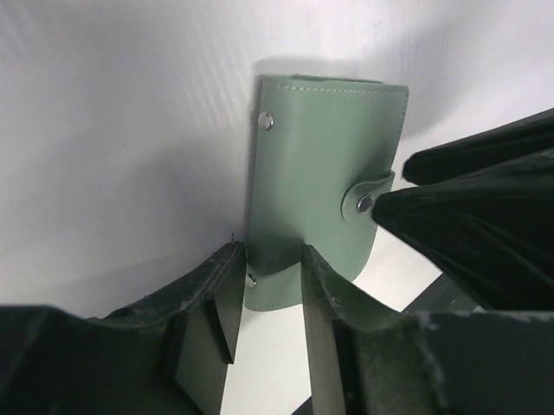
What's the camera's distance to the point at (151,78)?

10.4 cm.

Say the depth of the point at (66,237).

10.7 cm.

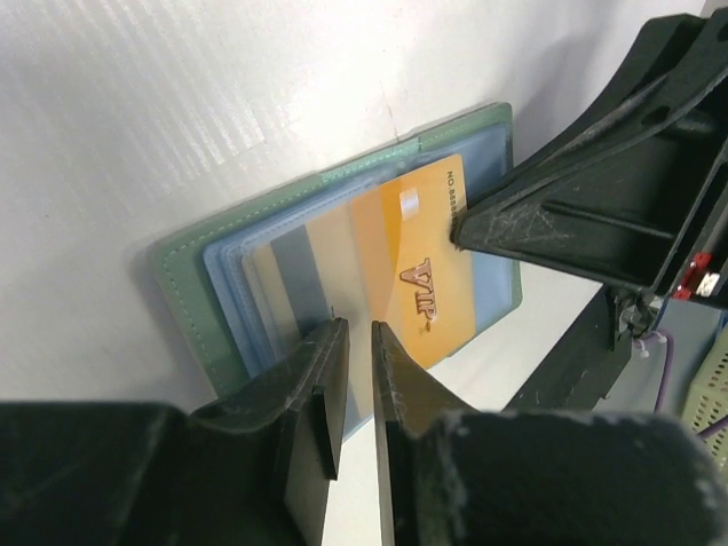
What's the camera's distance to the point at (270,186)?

13.3 cm.

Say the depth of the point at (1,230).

9.5 cm.

